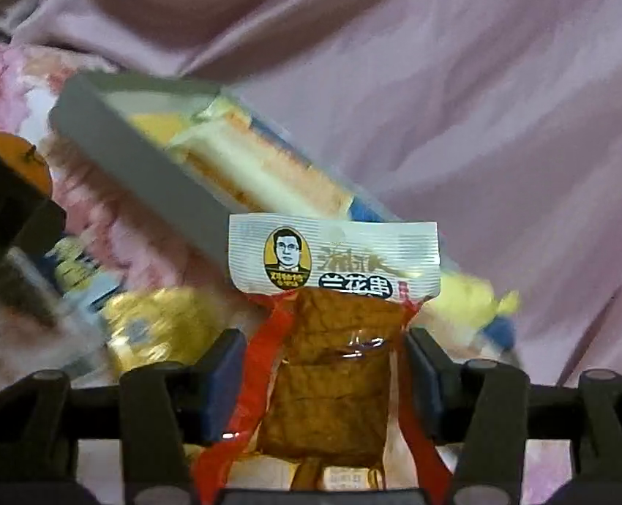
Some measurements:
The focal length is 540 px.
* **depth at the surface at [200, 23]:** 509 millimetres.
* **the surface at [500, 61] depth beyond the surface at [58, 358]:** 305 millimetres.
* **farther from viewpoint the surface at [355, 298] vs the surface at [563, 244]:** The surface at [563, 244].
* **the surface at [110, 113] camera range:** 280 millimetres.
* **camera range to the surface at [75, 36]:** 434 millimetres.
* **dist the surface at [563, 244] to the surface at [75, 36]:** 586 millimetres.
